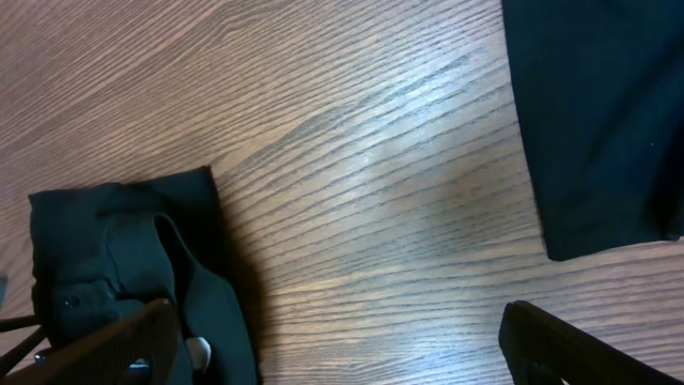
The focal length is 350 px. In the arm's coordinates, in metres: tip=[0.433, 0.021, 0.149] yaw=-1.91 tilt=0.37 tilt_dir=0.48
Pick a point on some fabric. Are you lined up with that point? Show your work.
Fabric: pixel (122, 235)
Where the gripper would land: (400, 202)
Gap right in the image ~ -0.212 m
Gap up in the image ~ -0.032 m
Image right, in the arm's axes = (cos(yaw), sin(yaw)) = (cos(-1.91), sin(-1.91)) = (-0.333, -0.943)
Image up, in the arm's axes = (-sin(yaw), cos(yaw)) = (0.943, -0.333)
Move = gap right * image right + gap up * image up = -0.212 * (-0.333, -0.943) + (-0.032) * (0.943, -0.333) = (0.040, 0.211) m
New position = tip + move = (0.433, 0.021) + (0.040, 0.211) = (0.473, 0.232) m
Distance to move = sqrt(0.040**2 + 0.211**2) = 0.215 m
Lined up (within 0.02 m)? 0.215 >= 0.02, so no
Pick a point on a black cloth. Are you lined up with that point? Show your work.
Black cloth: pixel (596, 48)
Where the gripper would land: (400, 202)
Gap right in the image ~ 0.106 m
Gap up in the image ~ 0.097 m
Image right, in the arm's axes = (cos(yaw), sin(yaw)) = (cos(-1.91), sin(-1.91)) = (-0.333, -0.943)
Image up, in the arm's axes = (-sin(yaw), cos(yaw)) = (0.943, -0.333)
Move = gap right * image right + gap up * image up = 0.106 * (-0.333, -0.943) + 0.097 * (0.943, -0.333) = (0.056, -0.132) m
New position = tip + move = (0.433, 0.021) + (0.056, -0.132) = (0.489, -0.111) m
Distance to move = sqrt(0.056**2 + (-0.132)**2) = 0.143 m
Lined up (within 0.02 m)? 0.143 >= 0.02, so no
